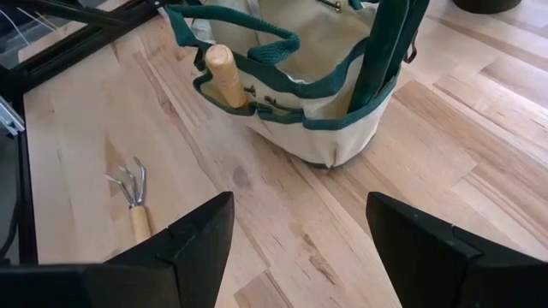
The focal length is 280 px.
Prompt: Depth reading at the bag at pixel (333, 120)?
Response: The bag at pixel (333, 120) has a depth from the camera of 0.209 metres.

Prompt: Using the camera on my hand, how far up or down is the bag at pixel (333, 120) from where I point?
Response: Looking through the wrist camera, the vertical separation between the gripper's forward line and the bag at pixel (333, 120) is 0.006 metres up.

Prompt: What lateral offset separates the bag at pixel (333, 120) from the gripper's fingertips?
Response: With respect to the gripper tips, the lateral displacement of the bag at pixel (333, 120) is 0.030 metres right.

